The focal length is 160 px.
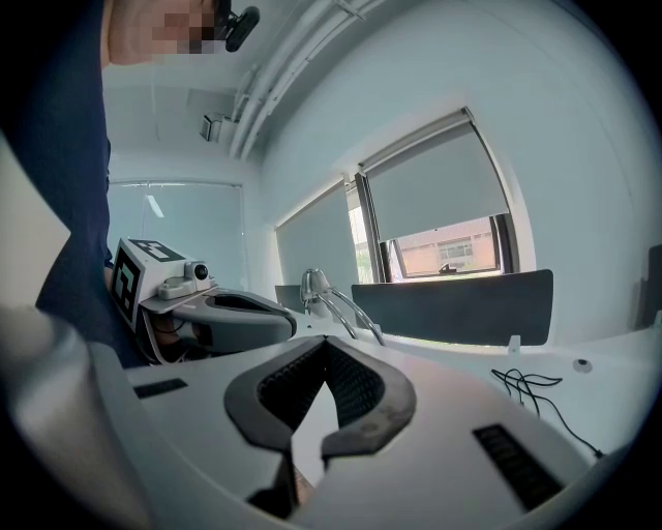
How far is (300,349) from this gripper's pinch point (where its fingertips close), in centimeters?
2.2

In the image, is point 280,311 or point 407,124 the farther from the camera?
point 407,124

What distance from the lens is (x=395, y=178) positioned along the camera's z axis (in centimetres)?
83.6

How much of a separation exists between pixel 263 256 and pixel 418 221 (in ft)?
5.900

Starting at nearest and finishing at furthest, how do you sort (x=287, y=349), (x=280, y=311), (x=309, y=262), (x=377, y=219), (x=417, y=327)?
(x=287, y=349), (x=280, y=311), (x=417, y=327), (x=377, y=219), (x=309, y=262)

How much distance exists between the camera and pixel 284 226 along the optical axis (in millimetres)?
1802

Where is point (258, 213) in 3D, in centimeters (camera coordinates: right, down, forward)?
(-97.4, -65.9, 193.7)

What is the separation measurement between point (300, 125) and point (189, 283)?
1697 millimetres

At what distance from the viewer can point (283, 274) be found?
1.937m

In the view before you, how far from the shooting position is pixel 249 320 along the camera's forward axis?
4.42 inches

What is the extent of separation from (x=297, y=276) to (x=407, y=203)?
50.02 inches

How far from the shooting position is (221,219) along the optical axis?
166.8cm

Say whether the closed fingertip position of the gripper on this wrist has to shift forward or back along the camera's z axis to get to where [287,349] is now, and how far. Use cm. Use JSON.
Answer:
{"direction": "back", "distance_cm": 1.9}

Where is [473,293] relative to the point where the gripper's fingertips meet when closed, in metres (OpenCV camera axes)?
(0.477, 0.048, 0.297)

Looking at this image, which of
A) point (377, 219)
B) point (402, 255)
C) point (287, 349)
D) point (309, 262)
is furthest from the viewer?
point (309, 262)

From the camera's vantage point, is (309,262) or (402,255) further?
(309,262)

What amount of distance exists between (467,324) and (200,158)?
9.453ft

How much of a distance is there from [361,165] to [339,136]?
0.244 meters

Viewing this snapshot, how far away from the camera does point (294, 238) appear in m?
1.646

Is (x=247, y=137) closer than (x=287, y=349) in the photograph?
No

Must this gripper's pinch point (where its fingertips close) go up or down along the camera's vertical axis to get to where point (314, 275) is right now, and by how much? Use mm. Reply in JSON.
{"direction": "up", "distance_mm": 29}

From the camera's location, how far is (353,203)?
3.584 ft

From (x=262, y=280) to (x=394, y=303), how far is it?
1.721m

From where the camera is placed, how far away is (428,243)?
3.313 feet

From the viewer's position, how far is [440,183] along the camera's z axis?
0.660 meters

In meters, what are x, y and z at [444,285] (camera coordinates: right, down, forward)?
(0.402, 0.079, 0.479)

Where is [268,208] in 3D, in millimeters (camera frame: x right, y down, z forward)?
(-780, -681, 1827)
